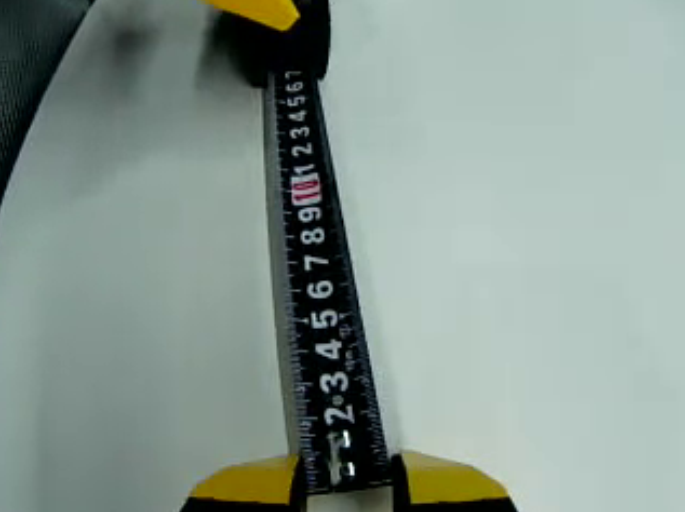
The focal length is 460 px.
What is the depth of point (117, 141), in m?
0.201
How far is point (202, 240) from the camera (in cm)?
17.0
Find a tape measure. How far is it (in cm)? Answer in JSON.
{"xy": [325, 357], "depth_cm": 12.9}
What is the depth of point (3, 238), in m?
0.175
